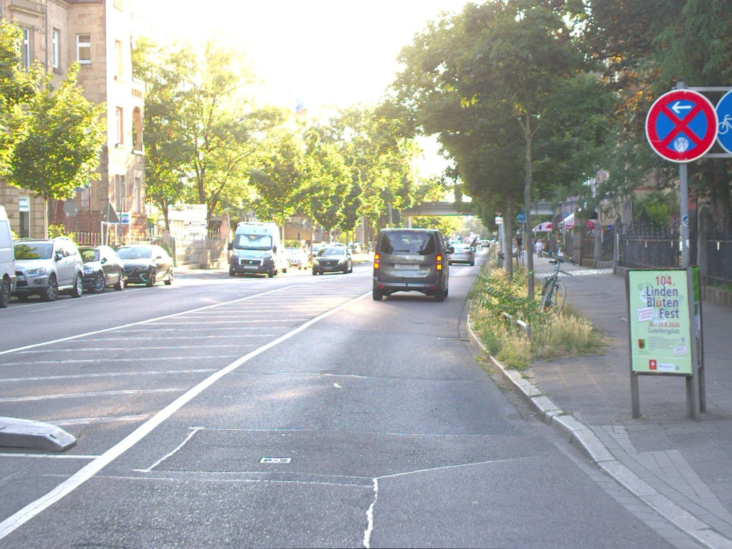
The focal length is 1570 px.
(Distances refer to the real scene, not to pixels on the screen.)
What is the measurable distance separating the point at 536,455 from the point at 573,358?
305 inches

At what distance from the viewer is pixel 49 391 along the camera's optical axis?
16.4 metres

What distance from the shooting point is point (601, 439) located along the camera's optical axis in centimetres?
1278

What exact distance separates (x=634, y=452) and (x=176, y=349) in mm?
12027

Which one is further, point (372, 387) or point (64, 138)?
point (64, 138)

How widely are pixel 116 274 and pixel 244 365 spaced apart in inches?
1093

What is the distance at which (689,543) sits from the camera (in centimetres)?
895

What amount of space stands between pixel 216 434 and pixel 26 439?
199 centimetres

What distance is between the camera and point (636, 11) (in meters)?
29.4

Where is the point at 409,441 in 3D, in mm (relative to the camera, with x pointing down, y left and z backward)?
(1422, -370, -13427)

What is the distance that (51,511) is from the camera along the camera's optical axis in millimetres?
9524

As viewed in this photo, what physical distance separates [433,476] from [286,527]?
2.42 meters

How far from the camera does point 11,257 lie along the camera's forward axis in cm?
3714

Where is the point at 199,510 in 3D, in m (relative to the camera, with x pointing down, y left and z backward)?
(1.44, 1.03, -9.67)

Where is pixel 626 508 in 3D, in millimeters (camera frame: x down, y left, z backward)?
(1503, -1682, -10144)

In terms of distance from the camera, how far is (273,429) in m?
13.8

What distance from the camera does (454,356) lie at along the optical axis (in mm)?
23429

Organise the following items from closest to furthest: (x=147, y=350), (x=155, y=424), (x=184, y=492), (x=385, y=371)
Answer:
(x=184, y=492)
(x=155, y=424)
(x=385, y=371)
(x=147, y=350)

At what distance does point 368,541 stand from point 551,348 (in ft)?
38.6

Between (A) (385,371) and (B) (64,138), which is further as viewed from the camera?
(B) (64,138)

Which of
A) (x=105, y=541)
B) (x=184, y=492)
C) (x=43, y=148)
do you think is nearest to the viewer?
(x=105, y=541)

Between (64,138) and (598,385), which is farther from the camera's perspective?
(64,138)

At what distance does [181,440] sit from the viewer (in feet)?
42.4
